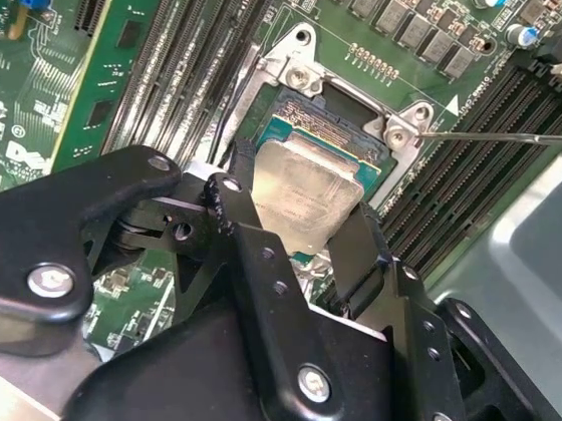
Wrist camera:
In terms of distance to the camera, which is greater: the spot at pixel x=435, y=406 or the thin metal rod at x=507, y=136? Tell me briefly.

The thin metal rod at x=507, y=136 is the more distant one.

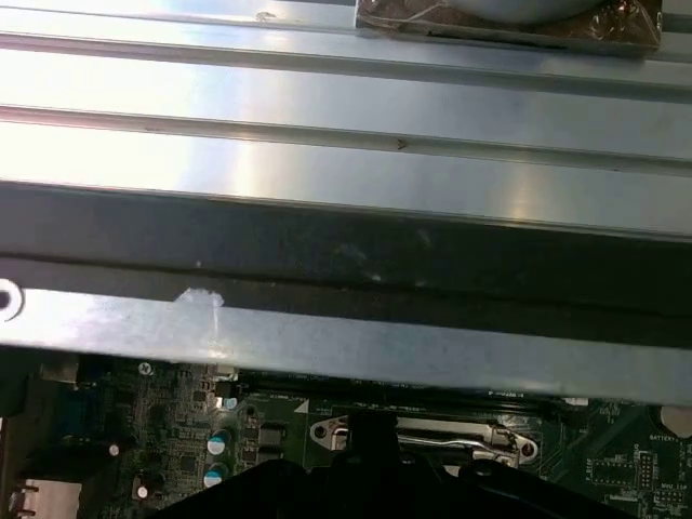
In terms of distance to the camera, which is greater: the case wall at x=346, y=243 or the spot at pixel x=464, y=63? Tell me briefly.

The spot at pixel x=464, y=63 is the more distant one.

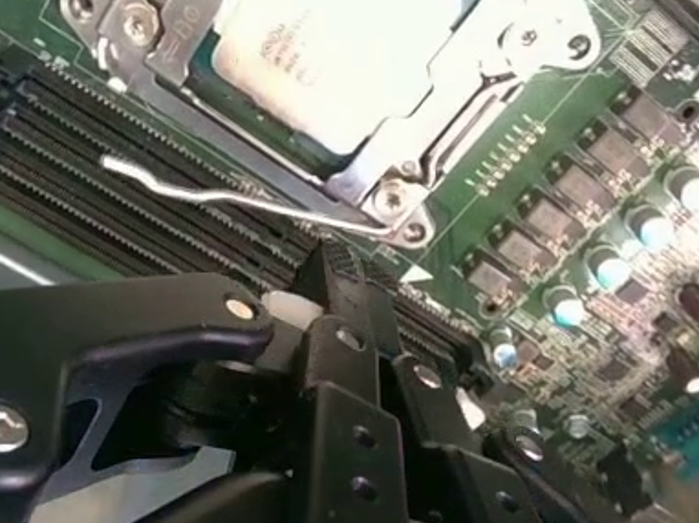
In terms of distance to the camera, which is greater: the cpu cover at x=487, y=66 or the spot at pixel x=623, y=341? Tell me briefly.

The spot at pixel x=623, y=341 is the more distant one.

